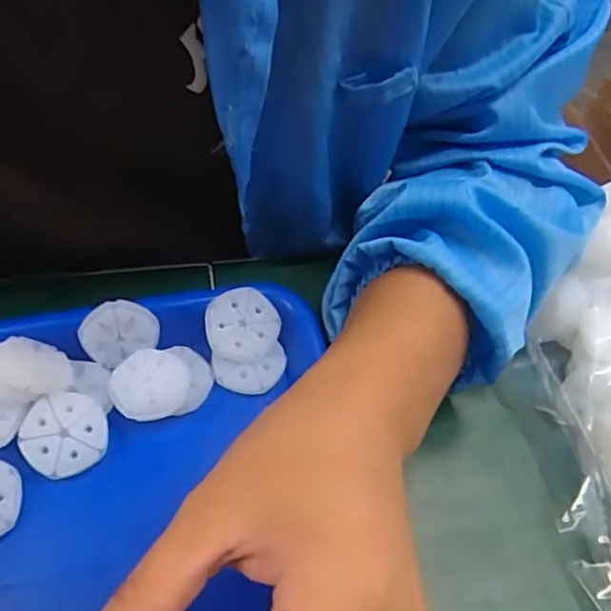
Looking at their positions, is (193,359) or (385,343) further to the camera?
(193,359)

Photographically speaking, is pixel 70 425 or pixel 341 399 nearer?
pixel 341 399

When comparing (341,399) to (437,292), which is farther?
(437,292)

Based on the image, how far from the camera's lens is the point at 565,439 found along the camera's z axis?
1.039 ft

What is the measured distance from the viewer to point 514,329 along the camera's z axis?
0.283 metres

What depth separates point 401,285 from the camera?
0.281 metres

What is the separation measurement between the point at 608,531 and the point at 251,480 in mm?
183

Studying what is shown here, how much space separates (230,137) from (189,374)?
120 millimetres

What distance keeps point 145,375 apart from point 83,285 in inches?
3.40

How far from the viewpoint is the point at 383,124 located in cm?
31.0

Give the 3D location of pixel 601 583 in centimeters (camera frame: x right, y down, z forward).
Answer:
(13.3, 12.5, 27.7)

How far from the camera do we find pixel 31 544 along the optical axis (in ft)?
0.926

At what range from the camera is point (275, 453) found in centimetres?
22.0

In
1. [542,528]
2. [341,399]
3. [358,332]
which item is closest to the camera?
[341,399]

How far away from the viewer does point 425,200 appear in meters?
0.290

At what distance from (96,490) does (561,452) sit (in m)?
0.234

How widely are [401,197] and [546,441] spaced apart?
0.148m

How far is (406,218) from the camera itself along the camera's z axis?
0.295 meters

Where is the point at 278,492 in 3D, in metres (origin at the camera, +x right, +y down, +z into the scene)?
(-0.009, 0.062, 0.203)

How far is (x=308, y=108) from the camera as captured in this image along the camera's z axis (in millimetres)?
279

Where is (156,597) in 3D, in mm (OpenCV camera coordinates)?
(-44, 86, 181)

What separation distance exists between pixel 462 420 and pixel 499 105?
0.556ft

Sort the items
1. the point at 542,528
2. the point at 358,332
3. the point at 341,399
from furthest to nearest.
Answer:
1. the point at 542,528
2. the point at 358,332
3. the point at 341,399
